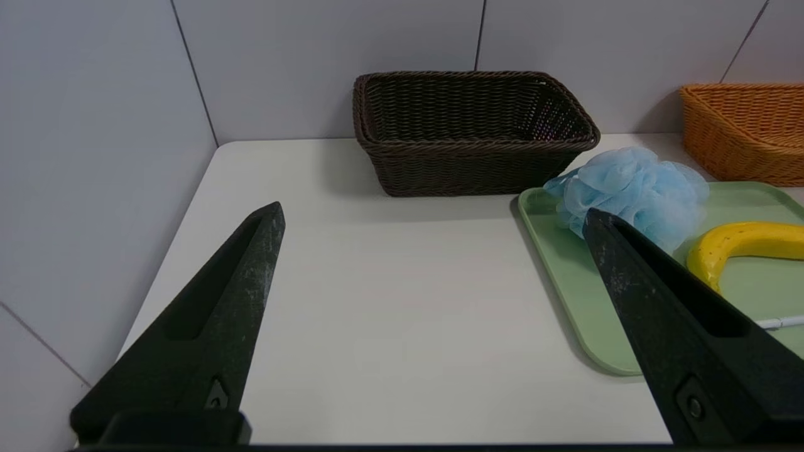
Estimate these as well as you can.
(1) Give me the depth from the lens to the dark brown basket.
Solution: 45.0 centimetres.
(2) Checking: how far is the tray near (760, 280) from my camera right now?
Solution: 44.2 centimetres.
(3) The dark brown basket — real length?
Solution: 28.9 centimetres.
